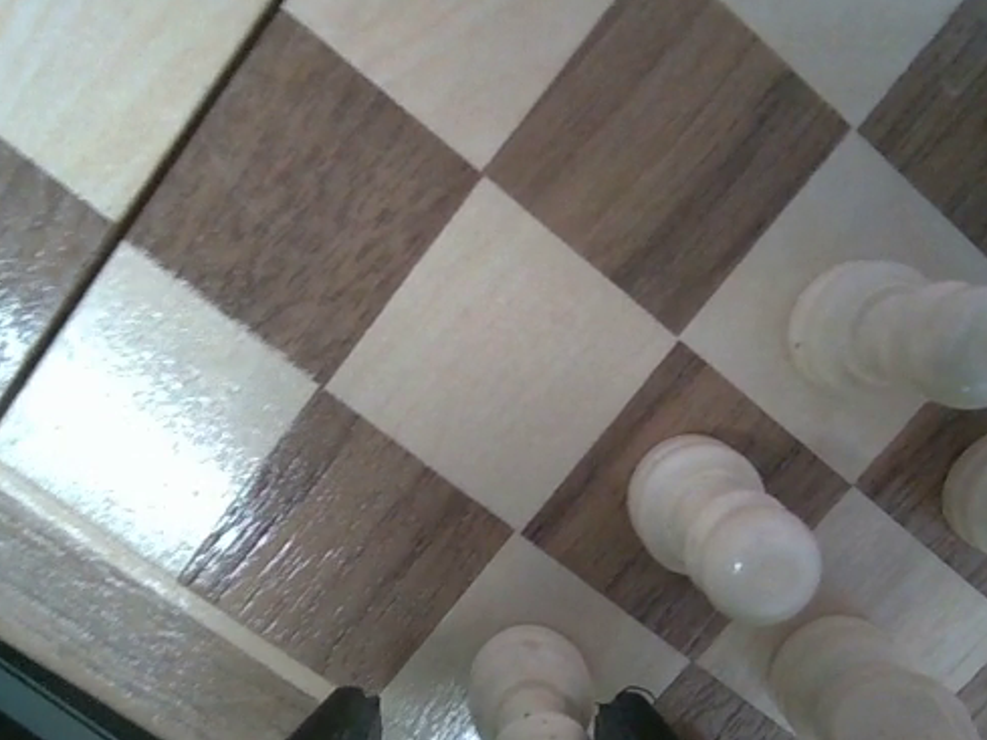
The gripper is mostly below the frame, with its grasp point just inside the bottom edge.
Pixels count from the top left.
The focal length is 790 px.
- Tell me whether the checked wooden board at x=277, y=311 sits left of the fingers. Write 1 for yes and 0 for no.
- 1
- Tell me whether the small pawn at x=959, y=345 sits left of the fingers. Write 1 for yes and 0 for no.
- 0
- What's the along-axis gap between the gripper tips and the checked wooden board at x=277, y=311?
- 1.8 cm or so.
